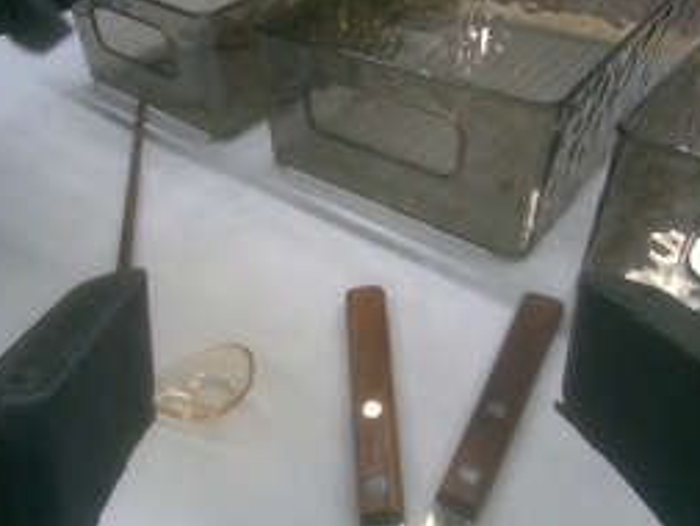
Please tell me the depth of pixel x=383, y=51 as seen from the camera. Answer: 0.39 metres.
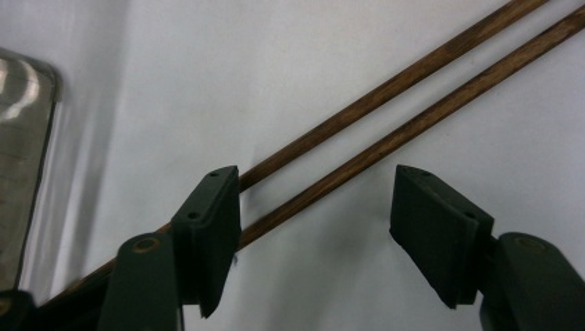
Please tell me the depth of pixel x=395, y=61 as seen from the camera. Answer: 0.11 metres.
